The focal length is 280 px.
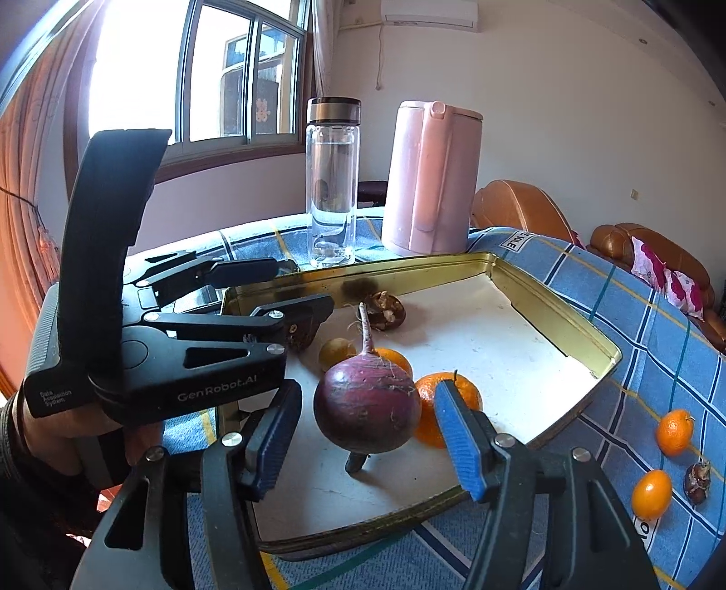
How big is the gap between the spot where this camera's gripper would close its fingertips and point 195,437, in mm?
122

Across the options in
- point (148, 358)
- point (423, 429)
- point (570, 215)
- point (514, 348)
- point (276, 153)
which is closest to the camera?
point (148, 358)

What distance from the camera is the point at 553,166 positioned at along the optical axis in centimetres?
173.0

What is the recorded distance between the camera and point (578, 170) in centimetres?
164.7

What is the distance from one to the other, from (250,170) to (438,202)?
145.9 centimetres

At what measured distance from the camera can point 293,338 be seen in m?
0.198

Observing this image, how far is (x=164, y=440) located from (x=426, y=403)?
17.2 centimetres

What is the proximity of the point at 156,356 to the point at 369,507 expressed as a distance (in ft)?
0.399

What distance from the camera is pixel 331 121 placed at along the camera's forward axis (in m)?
0.257

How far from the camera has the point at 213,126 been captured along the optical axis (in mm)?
1122

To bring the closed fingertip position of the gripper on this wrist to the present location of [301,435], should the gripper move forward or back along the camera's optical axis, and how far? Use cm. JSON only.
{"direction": "forward", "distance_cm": 2.5}

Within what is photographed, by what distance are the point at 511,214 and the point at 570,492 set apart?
53.97 inches

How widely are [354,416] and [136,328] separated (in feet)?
0.318

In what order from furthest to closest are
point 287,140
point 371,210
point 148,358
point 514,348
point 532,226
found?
1. point 287,140
2. point 532,226
3. point 371,210
4. point 514,348
5. point 148,358

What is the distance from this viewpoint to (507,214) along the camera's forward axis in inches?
47.41

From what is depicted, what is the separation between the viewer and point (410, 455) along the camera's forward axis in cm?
14.6

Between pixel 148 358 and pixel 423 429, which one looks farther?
pixel 423 429

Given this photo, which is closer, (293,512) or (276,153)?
(293,512)

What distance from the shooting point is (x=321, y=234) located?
332 millimetres

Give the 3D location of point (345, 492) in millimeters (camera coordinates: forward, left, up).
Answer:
(126, 11, -95)

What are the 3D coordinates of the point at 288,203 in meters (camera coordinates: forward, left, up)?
(1.848, 0.562, 0.785)

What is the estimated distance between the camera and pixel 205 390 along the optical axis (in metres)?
0.086

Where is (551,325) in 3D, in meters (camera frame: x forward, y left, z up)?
(0.234, -0.184, -0.013)

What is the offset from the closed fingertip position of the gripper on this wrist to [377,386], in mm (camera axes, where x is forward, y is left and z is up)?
(-29, -3, 9)

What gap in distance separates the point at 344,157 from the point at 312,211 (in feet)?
0.251

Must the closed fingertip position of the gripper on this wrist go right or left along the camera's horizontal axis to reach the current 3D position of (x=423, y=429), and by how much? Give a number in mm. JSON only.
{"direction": "right", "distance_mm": 30}

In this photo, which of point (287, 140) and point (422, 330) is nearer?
point (422, 330)
